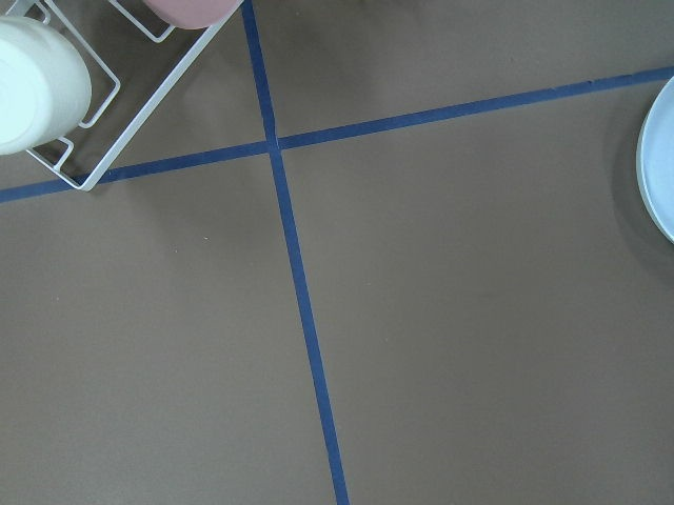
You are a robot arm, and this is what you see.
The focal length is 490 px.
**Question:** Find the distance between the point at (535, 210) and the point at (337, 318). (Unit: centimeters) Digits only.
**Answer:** 18.5

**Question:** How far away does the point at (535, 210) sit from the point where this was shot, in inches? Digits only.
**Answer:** 15.9

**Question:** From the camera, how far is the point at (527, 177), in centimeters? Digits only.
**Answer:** 40.2

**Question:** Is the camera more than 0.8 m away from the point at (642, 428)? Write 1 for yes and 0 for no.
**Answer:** 0

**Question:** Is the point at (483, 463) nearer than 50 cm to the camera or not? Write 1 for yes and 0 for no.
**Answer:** 1

